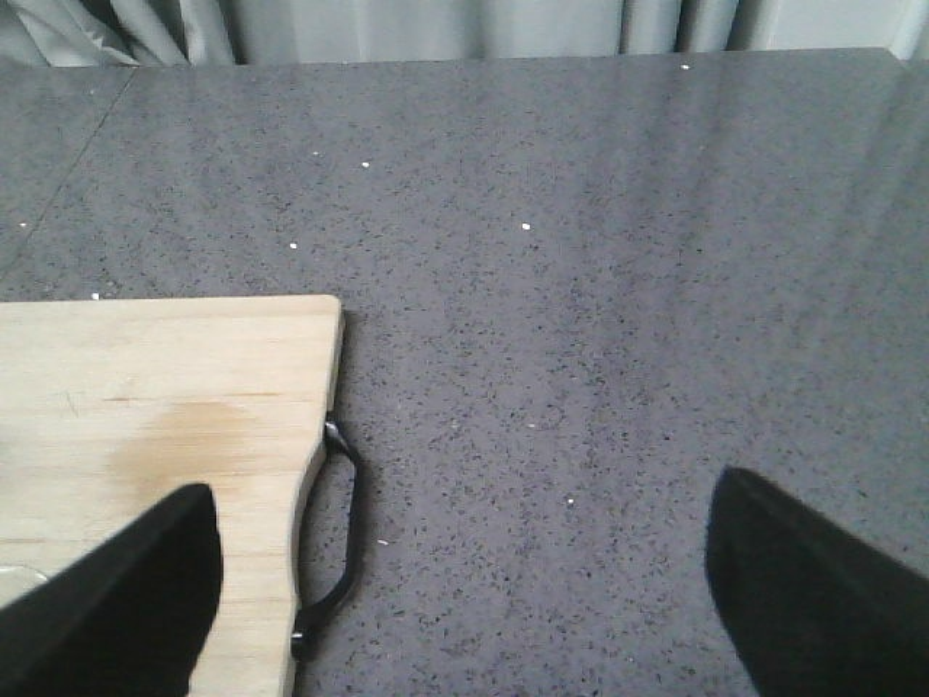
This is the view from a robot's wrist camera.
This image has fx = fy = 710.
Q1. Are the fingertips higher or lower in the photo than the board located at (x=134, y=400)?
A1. The fingertips are lower in the photo.

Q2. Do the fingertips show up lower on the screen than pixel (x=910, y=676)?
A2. No.

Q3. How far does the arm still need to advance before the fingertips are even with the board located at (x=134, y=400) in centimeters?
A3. Roughly 22.2 cm ahead of the tips.

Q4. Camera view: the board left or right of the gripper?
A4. It's left for the board.

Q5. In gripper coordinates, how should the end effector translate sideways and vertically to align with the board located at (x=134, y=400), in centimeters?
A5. You'd move 16.2 cm left and 8.3 cm down.

